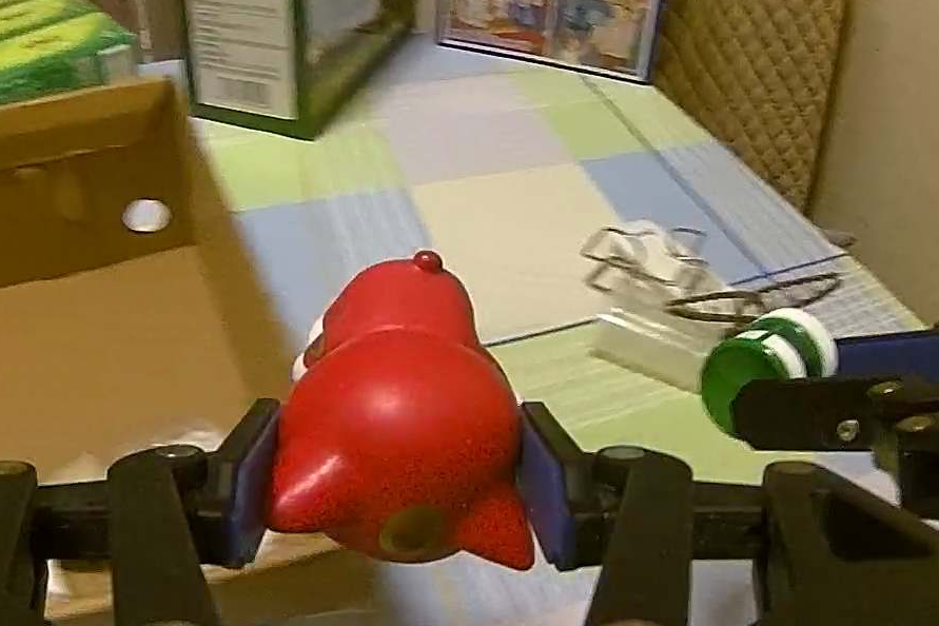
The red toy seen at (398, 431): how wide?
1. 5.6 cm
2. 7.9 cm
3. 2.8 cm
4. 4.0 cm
4
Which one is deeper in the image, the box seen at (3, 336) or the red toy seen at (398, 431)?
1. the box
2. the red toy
1
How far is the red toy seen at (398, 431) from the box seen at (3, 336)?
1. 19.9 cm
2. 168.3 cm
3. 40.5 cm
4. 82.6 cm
3
